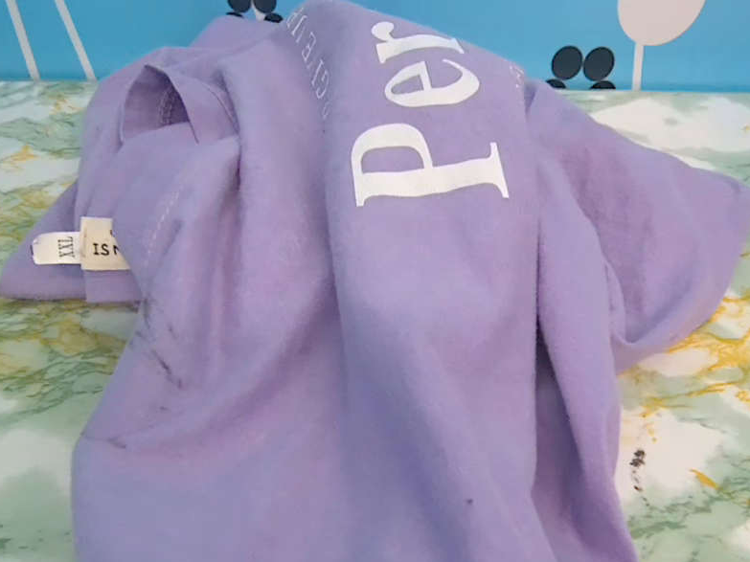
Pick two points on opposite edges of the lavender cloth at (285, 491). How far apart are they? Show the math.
Actual span ~ 14.8 cm
Edge pixels: (74, 453), (635, 554)
Span in the image = sqrt((635 - 74)**2 + (554 - 453)**2) = 570 px
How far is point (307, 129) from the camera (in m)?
0.242
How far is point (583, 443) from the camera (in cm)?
17.7
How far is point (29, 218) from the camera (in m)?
0.295
